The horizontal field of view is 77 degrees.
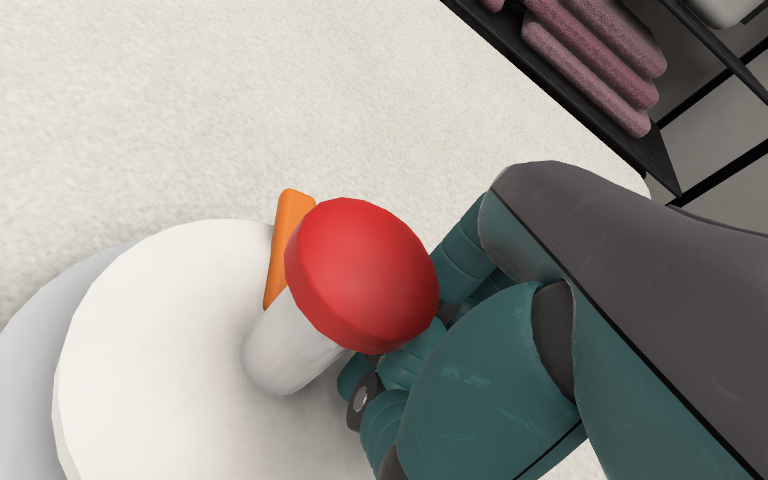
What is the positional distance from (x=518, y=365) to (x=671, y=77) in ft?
8.404

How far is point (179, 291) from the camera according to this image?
0.153 m

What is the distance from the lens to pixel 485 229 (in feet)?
0.381

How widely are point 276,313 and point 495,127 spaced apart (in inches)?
18.34

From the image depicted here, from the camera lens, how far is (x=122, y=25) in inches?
12.00

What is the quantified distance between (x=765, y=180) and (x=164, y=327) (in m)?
2.920

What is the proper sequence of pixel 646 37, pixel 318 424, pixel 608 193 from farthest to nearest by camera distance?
pixel 646 37, pixel 318 424, pixel 608 193

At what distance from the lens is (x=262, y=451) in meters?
0.140

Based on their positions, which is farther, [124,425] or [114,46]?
[114,46]

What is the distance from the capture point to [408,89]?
0.479 meters

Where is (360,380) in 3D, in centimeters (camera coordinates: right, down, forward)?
(-0.7, 4.1, 14.1)

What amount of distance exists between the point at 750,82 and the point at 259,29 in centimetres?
167.9

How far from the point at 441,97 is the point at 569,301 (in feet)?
1.516

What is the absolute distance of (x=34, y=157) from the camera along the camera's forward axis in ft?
0.735

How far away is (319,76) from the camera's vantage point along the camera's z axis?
400 mm

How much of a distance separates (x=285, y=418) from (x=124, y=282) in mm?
65

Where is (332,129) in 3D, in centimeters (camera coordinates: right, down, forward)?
(-3.9, -8.4, 36.9)

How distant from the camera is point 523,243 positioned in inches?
3.91

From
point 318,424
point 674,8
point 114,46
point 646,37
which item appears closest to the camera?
point 318,424

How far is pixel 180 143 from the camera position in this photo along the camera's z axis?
0.277 m

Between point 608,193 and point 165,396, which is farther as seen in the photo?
point 165,396

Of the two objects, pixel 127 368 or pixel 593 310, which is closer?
pixel 593 310

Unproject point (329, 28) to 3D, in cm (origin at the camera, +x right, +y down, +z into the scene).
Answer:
(-5.2, -20.0, 45.8)
